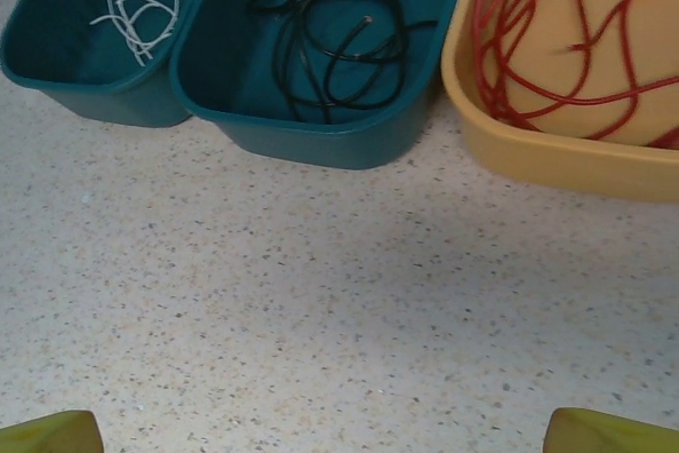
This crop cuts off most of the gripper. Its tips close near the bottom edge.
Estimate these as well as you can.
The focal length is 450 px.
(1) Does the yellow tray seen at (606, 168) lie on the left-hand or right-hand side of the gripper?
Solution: right
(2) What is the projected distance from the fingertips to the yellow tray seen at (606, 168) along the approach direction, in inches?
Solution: 5.2 inches
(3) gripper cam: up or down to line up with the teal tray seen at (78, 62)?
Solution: up
